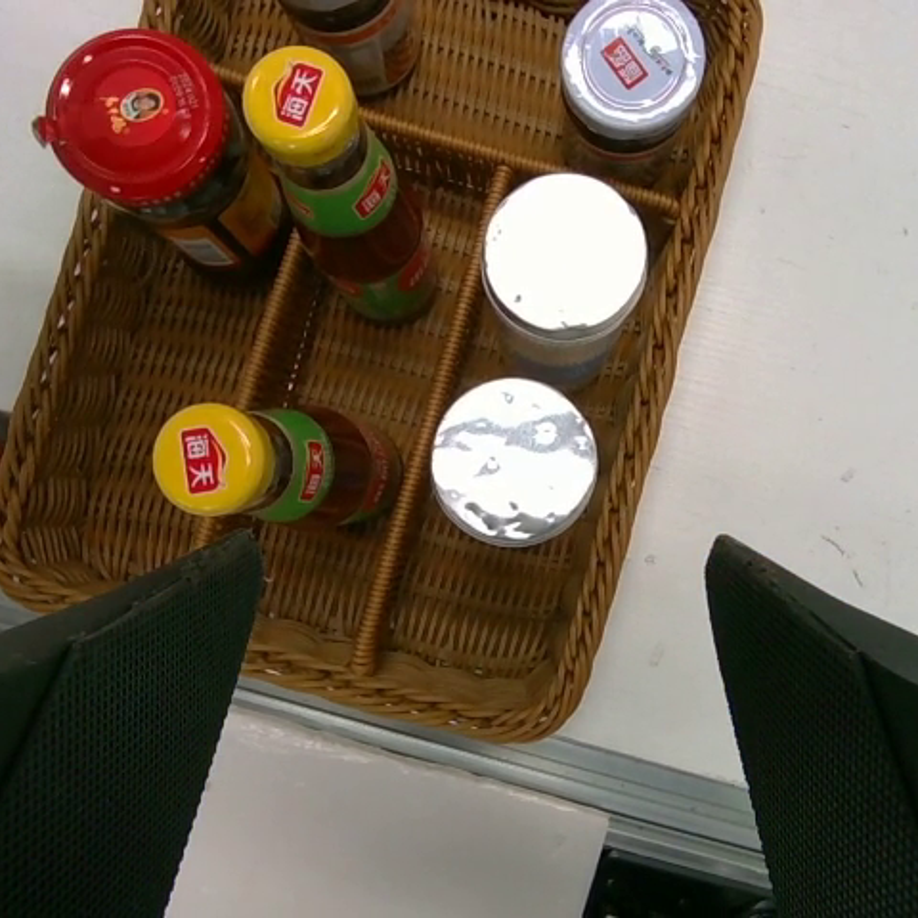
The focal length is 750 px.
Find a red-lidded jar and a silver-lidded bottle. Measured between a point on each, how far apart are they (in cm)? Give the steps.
Red-lidded jar: at (140, 123), depth ≈ 27.3 cm
Silver-lidded bottle: at (515, 454), depth ≈ 25.4 cm
Gap in the image plane ≈ 18.5 cm
Depth gap = 27.3 - 25.4 = 1.9 cm
Straight-line distance = √(gap in the image plane² + depth gap²) = √(18.5² + 1.9²) = 18.6 cm
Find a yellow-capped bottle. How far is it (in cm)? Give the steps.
Position in the image: (314, 467)
Edges: (275, 520), (279, 410)
Apparent size = √((279 - 275)² + (520 - 410)²) = 110 px
Physical size ≈ 3.8 cm
Depth = focal length · physical size / apparent size = 750 · 3.8 / 110 = 25.9 cm
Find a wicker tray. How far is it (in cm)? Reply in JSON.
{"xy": [408, 620], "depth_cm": 40.2}
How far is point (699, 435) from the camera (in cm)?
41.6
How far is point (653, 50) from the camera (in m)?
0.315
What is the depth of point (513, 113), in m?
0.414
